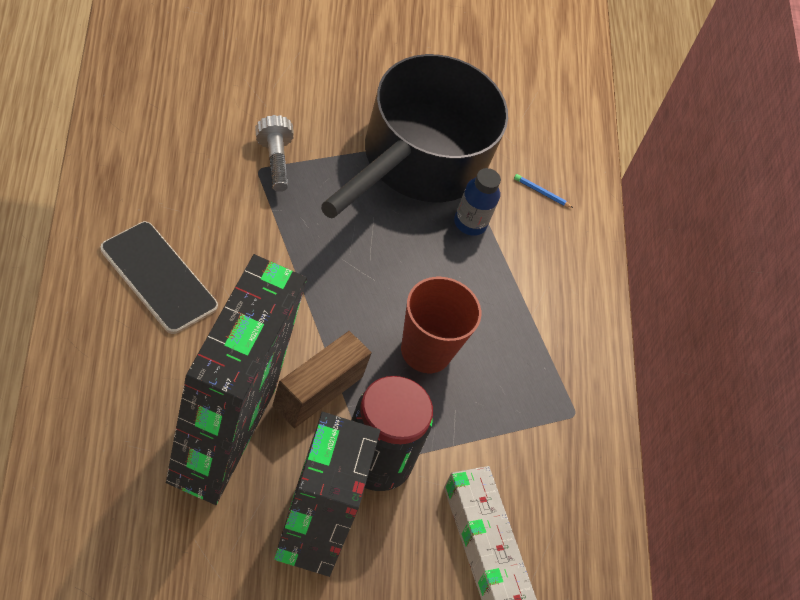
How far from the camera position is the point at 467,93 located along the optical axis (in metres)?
2.041

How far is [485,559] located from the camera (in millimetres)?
1683

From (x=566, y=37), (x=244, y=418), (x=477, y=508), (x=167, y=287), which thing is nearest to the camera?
(x=244, y=418)

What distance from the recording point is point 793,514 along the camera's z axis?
1.913 m

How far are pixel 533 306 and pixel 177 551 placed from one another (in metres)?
0.554

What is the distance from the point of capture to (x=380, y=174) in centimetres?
186.5

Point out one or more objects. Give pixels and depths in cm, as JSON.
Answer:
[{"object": "block", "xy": [321, 379], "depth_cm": 174.2}, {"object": "pot", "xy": [433, 122], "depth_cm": 206.2}]

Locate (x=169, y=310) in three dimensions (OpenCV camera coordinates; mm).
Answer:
(-268, 12, 1809)

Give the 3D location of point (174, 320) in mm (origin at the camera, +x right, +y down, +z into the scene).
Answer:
(-262, 24, 1803)

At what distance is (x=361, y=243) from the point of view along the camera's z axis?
193.1cm

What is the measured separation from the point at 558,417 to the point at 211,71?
25.43 inches

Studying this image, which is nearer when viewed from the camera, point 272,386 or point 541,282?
point 272,386

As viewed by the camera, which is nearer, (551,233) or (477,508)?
(477,508)

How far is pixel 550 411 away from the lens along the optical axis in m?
1.852

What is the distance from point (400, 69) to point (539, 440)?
51.8cm

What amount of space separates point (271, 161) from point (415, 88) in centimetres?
23.6

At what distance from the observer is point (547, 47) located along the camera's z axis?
2.190 m

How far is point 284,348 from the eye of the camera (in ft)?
5.525
